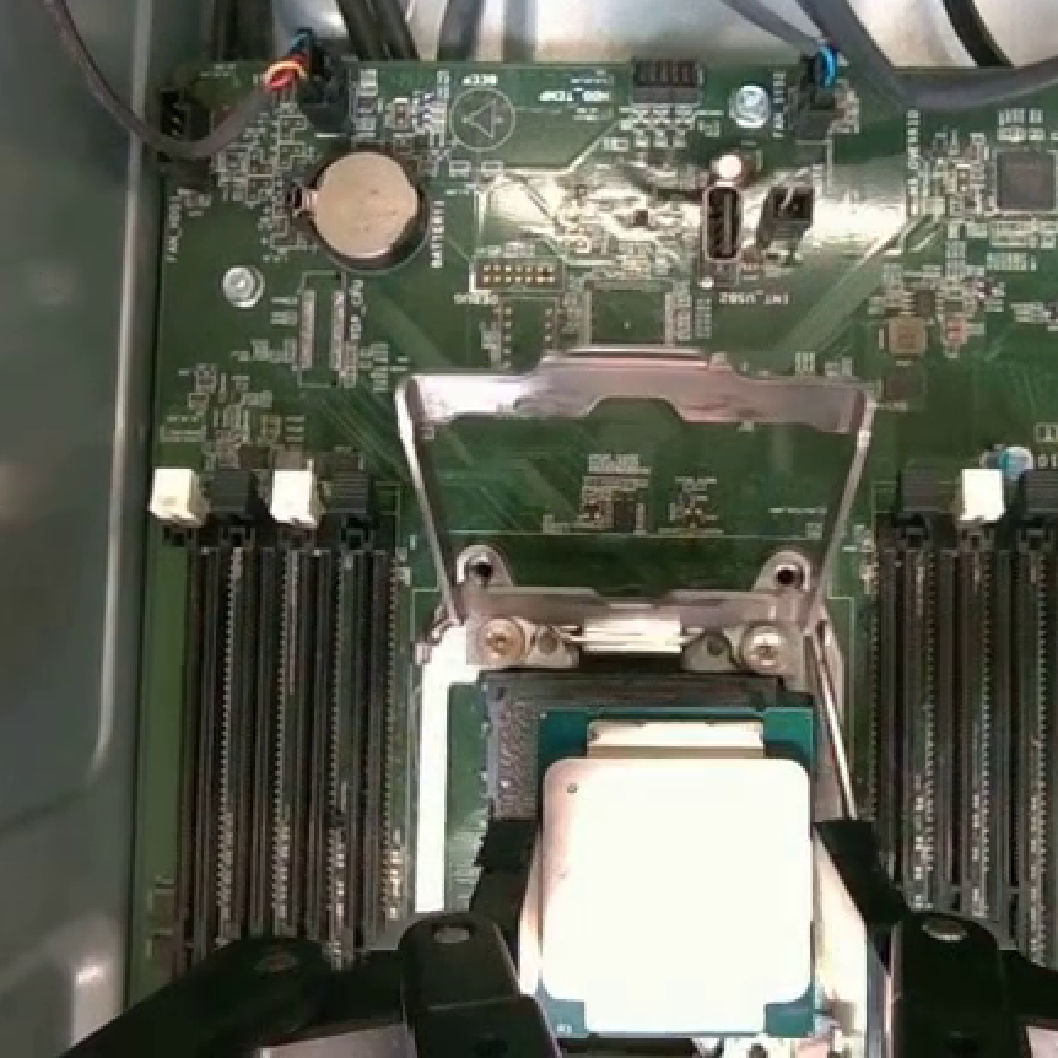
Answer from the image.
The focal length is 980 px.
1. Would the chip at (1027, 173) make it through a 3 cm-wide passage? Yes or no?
yes
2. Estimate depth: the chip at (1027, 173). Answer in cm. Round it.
approximately 18 cm
